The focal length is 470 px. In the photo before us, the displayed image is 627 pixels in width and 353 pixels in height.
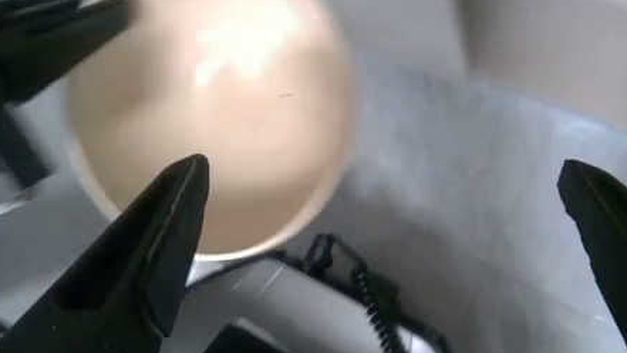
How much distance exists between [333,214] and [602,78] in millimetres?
462

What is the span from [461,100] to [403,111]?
0.099 m

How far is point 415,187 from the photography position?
770 millimetres

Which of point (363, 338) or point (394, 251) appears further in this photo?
point (394, 251)

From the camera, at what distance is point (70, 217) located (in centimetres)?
75.2

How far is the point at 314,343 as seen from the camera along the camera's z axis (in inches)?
23.08

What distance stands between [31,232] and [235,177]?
1.847 ft

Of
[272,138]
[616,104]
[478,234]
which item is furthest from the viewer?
[478,234]

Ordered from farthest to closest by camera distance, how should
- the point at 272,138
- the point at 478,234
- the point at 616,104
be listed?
the point at 478,234
the point at 616,104
the point at 272,138

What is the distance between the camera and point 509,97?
721 millimetres

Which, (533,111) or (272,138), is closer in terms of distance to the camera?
(272,138)

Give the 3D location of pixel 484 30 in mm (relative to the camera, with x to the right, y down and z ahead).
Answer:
(230, -197, 611)

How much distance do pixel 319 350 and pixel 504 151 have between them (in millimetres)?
414

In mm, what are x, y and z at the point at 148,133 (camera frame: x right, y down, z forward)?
(-94, -25, 278)

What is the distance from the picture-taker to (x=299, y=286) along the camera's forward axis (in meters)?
0.604

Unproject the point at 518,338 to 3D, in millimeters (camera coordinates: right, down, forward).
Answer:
(312, 246, 680)

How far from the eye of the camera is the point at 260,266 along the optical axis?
0.634 meters

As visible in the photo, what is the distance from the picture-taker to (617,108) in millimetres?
539

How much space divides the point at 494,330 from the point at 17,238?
0.715 m

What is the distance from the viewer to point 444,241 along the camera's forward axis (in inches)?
29.20

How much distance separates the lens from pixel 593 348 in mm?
638

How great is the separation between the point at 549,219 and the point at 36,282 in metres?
0.793
